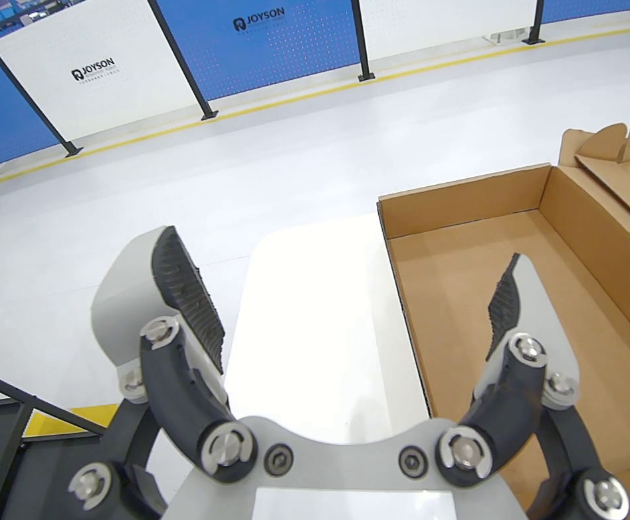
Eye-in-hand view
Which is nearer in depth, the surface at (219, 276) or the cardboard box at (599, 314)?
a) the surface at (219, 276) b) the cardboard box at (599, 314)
b
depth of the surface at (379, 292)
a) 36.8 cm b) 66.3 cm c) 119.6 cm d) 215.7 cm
a
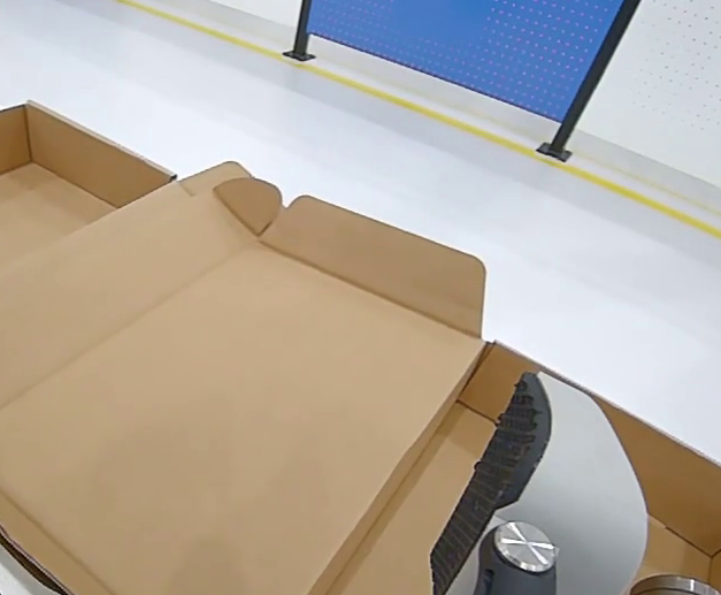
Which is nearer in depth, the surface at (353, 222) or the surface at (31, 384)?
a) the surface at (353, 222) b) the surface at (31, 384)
b
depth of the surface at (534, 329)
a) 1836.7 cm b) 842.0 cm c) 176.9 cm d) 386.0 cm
c
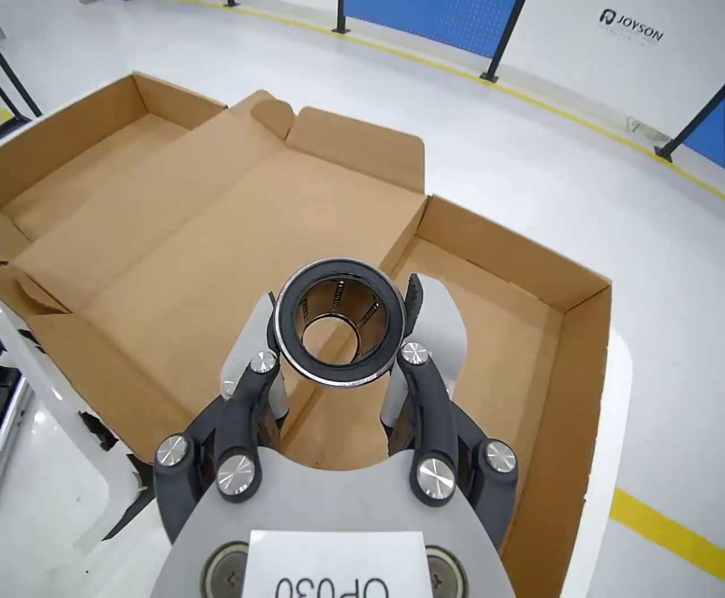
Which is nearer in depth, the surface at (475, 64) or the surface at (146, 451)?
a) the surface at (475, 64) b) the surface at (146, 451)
b
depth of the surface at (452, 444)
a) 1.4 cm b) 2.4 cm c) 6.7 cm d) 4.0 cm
c
